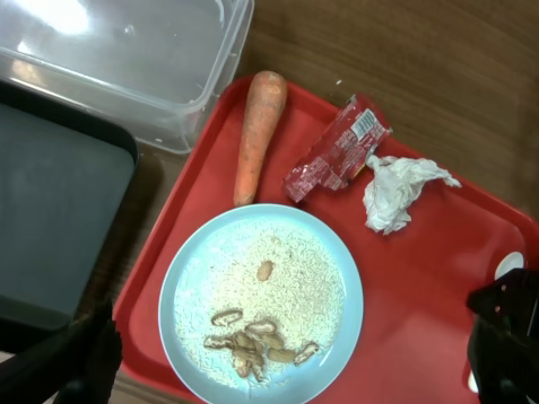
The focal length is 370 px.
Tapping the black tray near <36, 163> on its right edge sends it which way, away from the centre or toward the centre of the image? away from the centre
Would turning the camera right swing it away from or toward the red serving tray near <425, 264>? toward
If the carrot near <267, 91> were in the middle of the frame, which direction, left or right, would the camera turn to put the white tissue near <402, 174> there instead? right
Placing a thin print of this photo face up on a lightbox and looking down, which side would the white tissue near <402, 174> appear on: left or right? right
